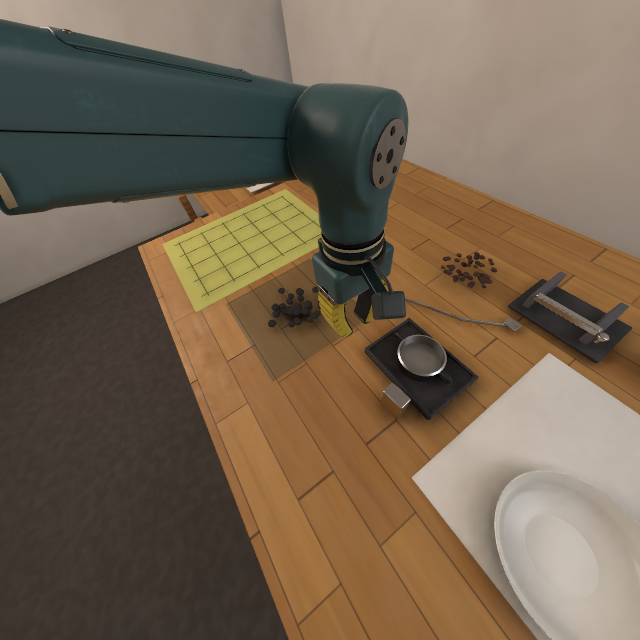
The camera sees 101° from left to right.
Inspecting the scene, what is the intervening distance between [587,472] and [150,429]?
64.09 inches

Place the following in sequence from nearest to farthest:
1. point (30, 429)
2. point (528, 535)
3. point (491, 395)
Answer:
point (528, 535)
point (491, 395)
point (30, 429)

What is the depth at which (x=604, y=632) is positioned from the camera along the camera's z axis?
1.112ft

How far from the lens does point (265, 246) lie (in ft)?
2.989

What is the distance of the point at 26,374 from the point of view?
162.2 cm

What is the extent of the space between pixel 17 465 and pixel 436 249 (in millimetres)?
2163

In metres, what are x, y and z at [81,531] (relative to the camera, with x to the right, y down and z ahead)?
(-1.020, 0.904, 1.110)

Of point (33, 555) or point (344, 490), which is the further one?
point (33, 555)

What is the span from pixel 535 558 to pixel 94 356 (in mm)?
2160

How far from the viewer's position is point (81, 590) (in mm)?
999

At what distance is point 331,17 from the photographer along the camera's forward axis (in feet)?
5.003

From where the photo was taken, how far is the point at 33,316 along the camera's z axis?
1923 millimetres

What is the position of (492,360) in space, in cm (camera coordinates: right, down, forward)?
(38.9, 9.1, 58.6)

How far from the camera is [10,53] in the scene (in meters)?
0.094

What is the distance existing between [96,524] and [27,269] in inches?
79.87

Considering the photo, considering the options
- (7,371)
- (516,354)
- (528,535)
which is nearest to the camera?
(528,535)

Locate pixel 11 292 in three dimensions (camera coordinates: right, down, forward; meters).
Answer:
(-2.432, -0.217, 2.047)

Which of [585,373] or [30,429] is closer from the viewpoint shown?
[585,373]

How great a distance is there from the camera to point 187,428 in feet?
4.318

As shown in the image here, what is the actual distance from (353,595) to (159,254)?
1078mm

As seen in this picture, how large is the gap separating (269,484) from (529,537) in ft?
1.419

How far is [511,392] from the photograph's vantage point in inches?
21.21
